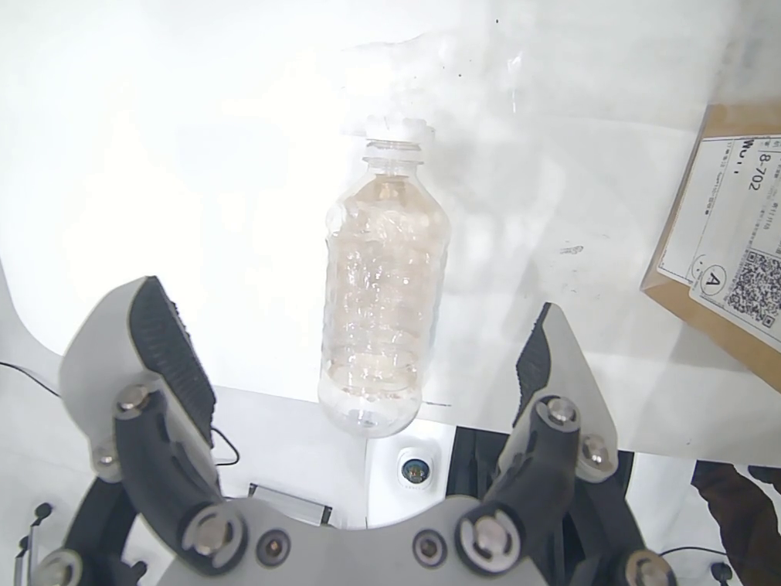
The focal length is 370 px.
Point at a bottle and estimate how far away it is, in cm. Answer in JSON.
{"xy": [388, 232], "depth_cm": 18.1}
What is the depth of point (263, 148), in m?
0.231
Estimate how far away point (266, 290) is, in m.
0.267
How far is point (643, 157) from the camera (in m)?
0.200
